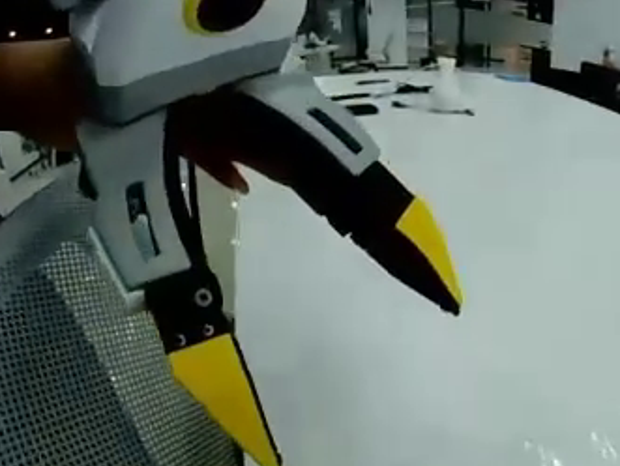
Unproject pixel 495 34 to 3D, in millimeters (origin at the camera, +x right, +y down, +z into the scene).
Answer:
(2477, -2990, 4719)

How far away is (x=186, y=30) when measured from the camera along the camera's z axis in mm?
108

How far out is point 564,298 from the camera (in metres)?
0.271

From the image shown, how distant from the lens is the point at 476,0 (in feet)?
15.155

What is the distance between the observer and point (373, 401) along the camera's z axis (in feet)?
0.702

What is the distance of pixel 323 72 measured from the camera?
183.98 inches

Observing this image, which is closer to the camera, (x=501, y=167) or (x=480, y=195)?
(x=480, y=195)

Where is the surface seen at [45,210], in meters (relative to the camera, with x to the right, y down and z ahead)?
(-0.160, -0.022, 0.201)

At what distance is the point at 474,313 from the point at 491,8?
233.75 inches

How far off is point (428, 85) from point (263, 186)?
91.5 centimetres

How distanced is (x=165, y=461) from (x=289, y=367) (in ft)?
0.336

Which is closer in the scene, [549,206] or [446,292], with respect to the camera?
[446,292]

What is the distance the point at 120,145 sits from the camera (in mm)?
121

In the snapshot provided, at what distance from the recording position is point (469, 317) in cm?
26.7

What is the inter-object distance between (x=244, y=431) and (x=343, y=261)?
233 millimetres

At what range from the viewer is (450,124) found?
2.444ft

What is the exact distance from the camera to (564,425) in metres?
0.174

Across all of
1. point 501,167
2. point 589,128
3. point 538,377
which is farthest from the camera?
point 589,128

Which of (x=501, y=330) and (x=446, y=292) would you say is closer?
(x=446, y=292)

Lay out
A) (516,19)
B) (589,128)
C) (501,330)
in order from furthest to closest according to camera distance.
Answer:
(516,19) → (589,128) → (501,330)

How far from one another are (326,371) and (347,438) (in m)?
0.052

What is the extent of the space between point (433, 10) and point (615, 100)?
13.559 feet

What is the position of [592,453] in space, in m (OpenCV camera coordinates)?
(0.158, 0.118, 0.153)
